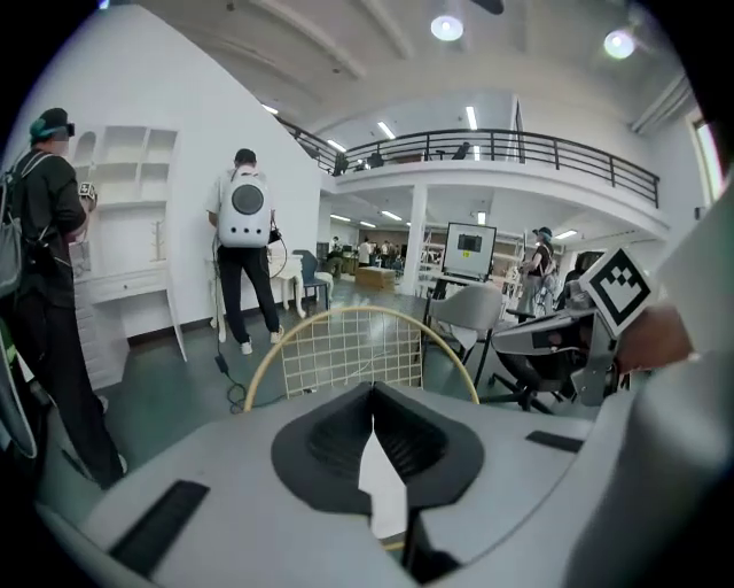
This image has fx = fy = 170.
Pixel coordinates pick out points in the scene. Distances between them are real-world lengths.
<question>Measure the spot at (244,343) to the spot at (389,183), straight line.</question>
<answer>Around 381.9 centimeters.</answer>
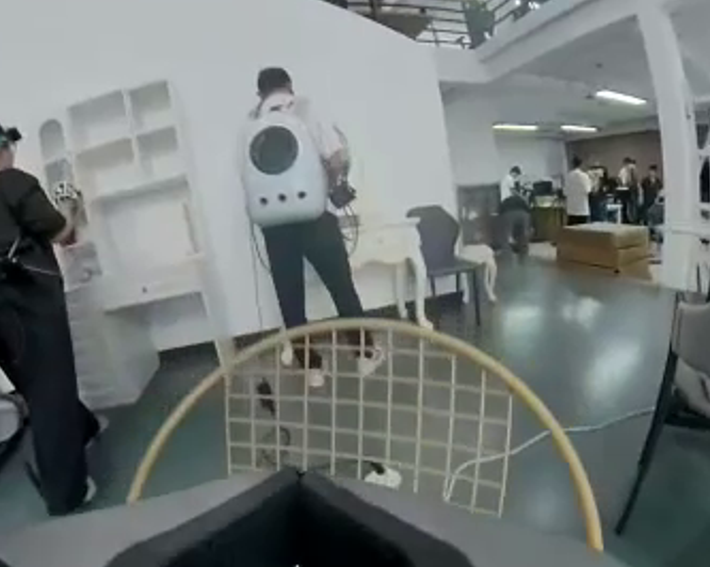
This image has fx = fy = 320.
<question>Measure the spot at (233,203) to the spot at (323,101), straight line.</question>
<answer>Around 94.0 centimeters.</answer>
